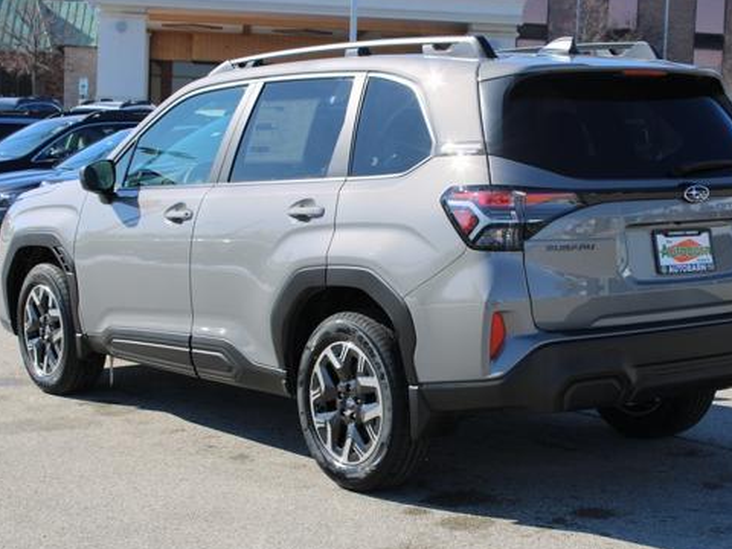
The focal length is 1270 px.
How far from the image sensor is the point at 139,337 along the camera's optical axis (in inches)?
270

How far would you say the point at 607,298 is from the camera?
511 centimetres

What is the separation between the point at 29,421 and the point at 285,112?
7.82 feet

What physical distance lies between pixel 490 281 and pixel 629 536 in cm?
118

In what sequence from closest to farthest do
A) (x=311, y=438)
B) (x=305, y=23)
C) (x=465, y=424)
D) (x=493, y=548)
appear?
1. (x=493, y=548)
2. (x=311, y=438)
3. (x=465, y=424)
4. (x=305, y=23)

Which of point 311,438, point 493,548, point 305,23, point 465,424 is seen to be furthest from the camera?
point 305,23

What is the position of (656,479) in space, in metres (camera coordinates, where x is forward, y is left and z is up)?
(5.93, -1.37, -0.97)

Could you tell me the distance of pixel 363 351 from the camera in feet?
18.0

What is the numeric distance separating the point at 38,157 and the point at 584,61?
11.2 metres

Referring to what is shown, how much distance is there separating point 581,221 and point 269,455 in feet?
7.29

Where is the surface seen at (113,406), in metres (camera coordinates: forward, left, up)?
(7.58, 1.50, -0.78)

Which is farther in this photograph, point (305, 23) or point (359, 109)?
point (305, 23)

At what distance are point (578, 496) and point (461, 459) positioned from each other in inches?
32.8

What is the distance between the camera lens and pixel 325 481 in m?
5.92

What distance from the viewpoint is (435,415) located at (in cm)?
523

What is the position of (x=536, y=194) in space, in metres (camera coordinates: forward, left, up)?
(5.00, -0.67, 0.32)

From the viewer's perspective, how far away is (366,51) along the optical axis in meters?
6.18

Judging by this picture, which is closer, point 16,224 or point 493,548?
point 493,548

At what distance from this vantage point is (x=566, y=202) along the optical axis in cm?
504

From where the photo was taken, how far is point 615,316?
5141 millimetres

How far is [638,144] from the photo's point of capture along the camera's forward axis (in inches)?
212

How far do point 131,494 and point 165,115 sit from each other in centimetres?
231

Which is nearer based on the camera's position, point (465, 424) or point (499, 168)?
point (499, 168)
